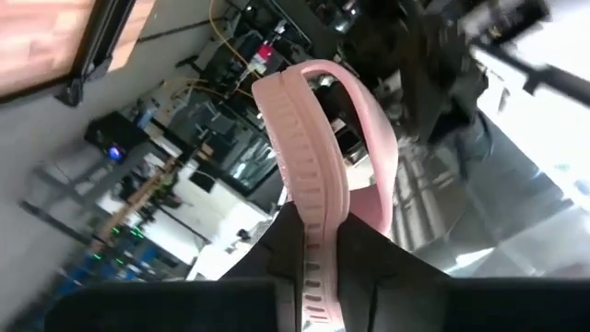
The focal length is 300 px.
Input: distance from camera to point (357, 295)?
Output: It's about 2.8 in away.
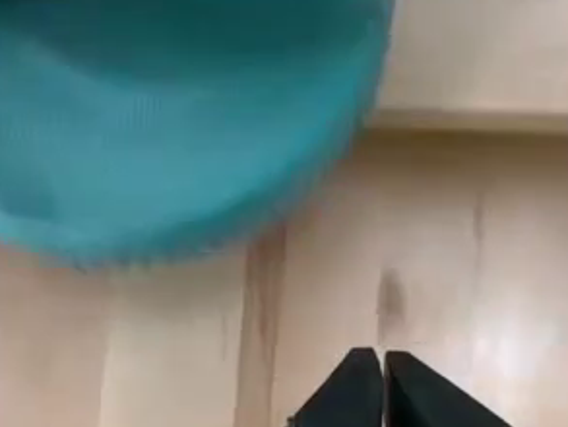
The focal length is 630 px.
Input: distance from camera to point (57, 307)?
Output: It's about 8.4 in away.
